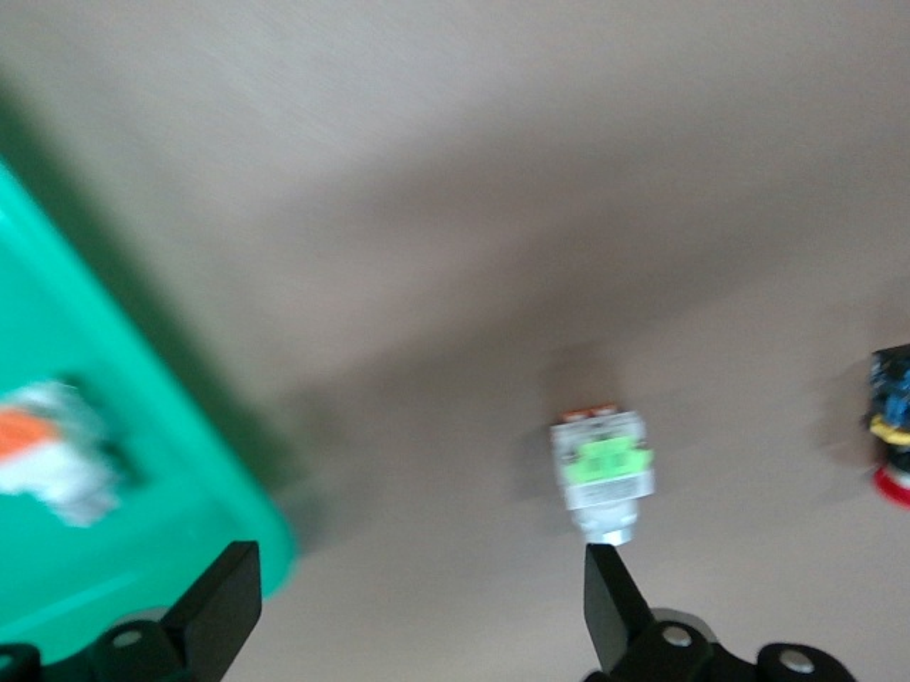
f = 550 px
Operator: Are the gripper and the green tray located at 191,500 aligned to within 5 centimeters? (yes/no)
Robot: no
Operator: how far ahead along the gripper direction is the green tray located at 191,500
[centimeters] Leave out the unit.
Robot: 10.1
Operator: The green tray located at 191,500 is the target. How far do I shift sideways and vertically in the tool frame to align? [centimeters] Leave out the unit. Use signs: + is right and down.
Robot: -12.1, 2.2
